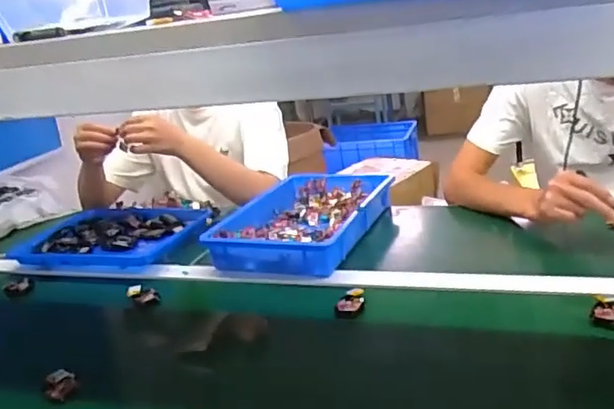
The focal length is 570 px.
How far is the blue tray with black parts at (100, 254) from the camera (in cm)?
114.4
